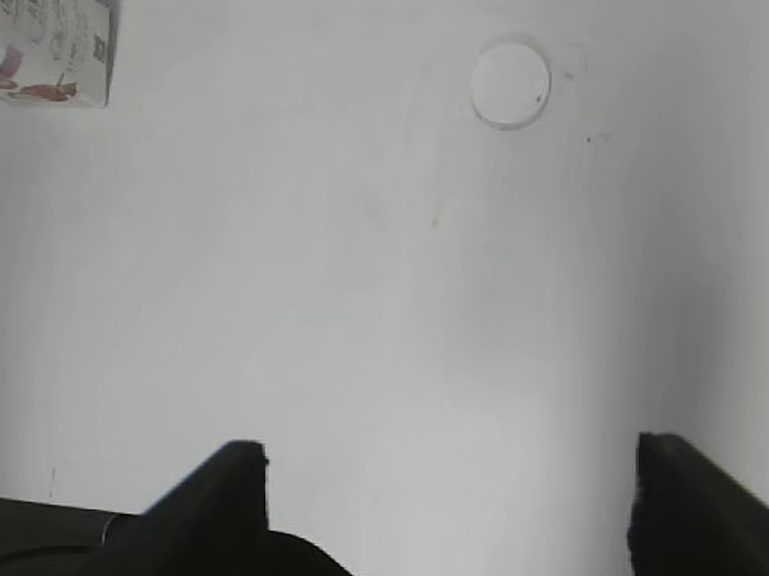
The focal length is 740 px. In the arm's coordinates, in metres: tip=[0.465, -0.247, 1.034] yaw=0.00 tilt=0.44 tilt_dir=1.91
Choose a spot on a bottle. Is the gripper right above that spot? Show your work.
Bottle: at (38, 52)
Where the gripper would land: (519, 380)
Offset right in the picture ≈ -0.208 m
Offset up in the picture ≈ 0.147 m
Picture right, in the arm's axes = (cos(yaw), sin(yaw)) = (cos(0.00), sin(0.00)) = (1.000, 0.000)
Picture up, in the arm's axes = (-sin(yaw), cos(yaw)) = (0.000, 1.000)
Move = offset right * picture right + offset up * picture up = -0.208 * (1.000, 0.000) + 0.147 * (0.000, 1.000) = (-0.208, 0.147) m
New position = tip + move = (0.465, -0.247) + (-0.208, 0.147) = (0.257, -0.100) m
Length of the move = sqrt((-0.208)^2 + 0.147^2) = 0.255 m
Lined up (within 0.02 m)? 0.255 >= 0.02, so no
